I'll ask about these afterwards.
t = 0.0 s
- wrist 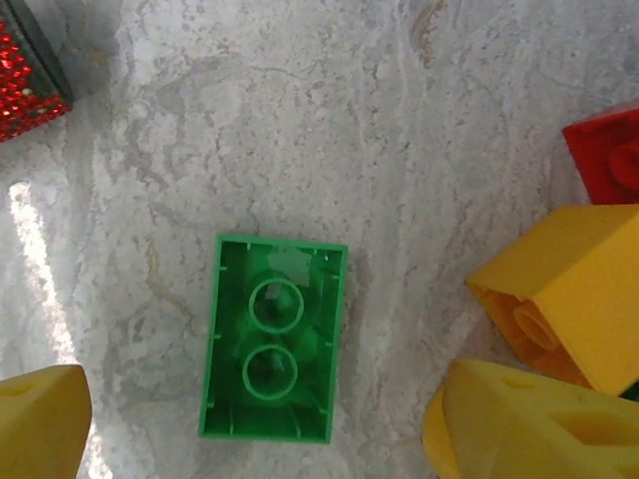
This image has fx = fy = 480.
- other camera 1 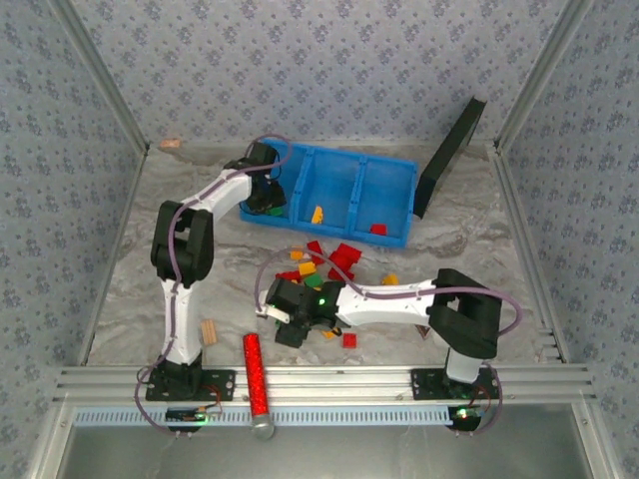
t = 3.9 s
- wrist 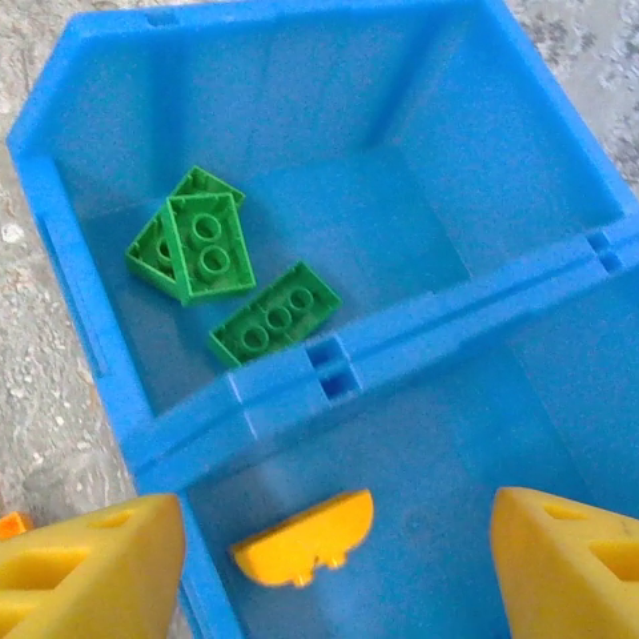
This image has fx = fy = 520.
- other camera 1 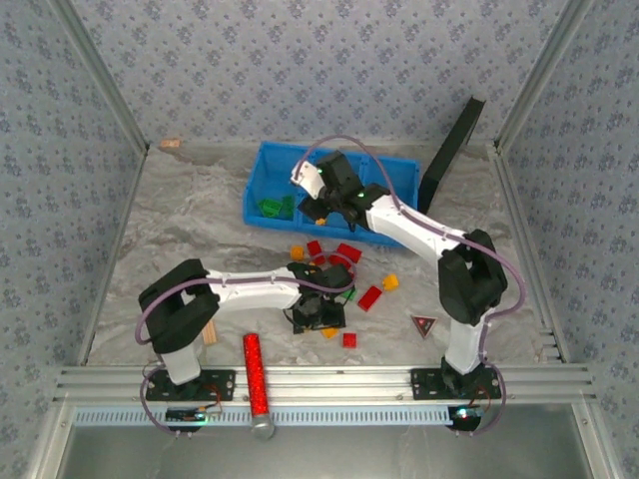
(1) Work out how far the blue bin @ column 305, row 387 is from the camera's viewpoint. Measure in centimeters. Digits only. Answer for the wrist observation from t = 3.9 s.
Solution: 16.0
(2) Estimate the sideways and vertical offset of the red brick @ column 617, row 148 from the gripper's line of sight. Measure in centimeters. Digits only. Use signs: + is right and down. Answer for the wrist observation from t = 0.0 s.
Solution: (+9.7, -3.0)
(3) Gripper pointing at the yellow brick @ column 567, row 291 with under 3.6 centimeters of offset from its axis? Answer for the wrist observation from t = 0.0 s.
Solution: No.
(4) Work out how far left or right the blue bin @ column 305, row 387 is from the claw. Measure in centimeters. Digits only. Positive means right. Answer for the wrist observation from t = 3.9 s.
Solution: -0.9
